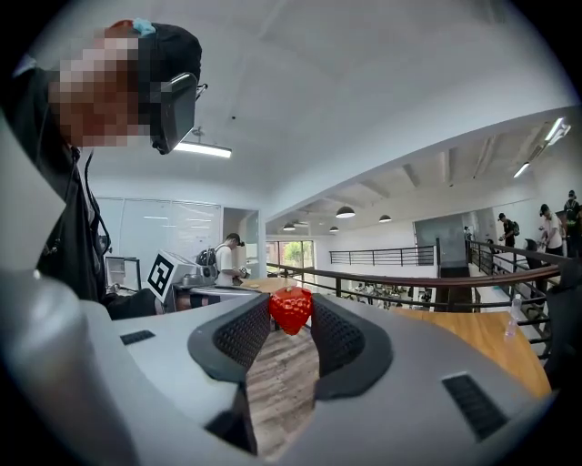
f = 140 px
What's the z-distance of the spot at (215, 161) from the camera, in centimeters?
approximately 236.2 cm

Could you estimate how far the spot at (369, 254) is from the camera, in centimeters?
approximately 525.6 cm

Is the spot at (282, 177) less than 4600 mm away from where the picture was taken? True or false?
true

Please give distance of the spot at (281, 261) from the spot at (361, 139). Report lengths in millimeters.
approximately 5526 mm

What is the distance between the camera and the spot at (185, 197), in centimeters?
approximately 206.2 cm

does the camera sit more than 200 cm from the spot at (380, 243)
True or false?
true

